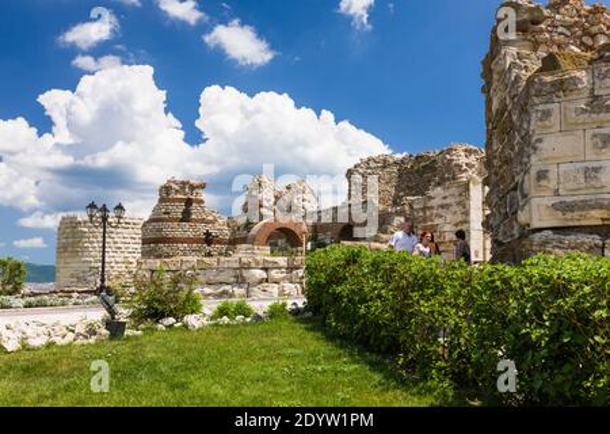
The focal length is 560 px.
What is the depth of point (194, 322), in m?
9.324
